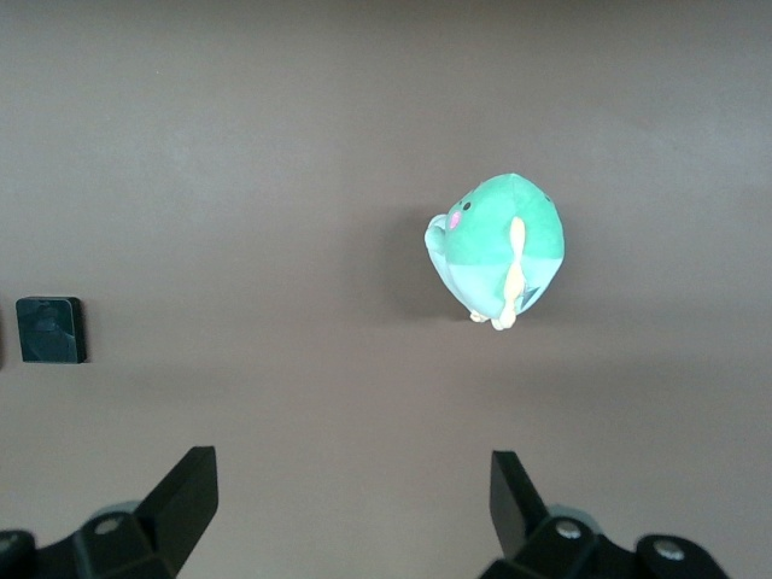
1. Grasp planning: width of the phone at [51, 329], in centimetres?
7.7 centimetres.
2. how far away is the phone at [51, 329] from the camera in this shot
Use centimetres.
57.7 centimetres.
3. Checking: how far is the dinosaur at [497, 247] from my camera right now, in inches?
14.9 inches.
